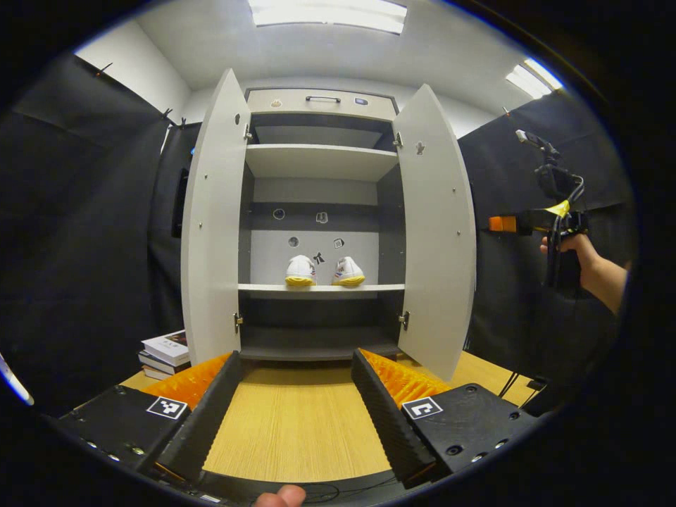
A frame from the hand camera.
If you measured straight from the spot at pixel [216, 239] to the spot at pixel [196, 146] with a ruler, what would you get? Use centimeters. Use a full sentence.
Measured point to point, the spot at pixel [216, 239] and the spot at pixel [196, 146] are 21.0 cm apart.

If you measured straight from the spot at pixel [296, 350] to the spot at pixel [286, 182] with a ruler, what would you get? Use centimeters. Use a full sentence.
Measured point to point, the spot at pixel [296, 350] and the spot at pixel [286, 182] are 67.5 cm apart.

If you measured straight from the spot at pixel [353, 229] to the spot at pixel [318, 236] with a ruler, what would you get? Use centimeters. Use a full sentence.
Measured point to point, the spot at pixel [353, 229] and the spot at pixel [318, 236] are 13.6 cm apart.

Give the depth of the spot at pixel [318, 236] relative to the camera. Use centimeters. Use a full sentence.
The distance between the lens and the spot at pixel [318, 236] is 83.0 cm.

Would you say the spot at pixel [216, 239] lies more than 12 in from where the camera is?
Yes

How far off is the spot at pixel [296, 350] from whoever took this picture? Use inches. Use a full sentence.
The distance between the lens and the spot at pixel [296, 350] is 24.4 in.

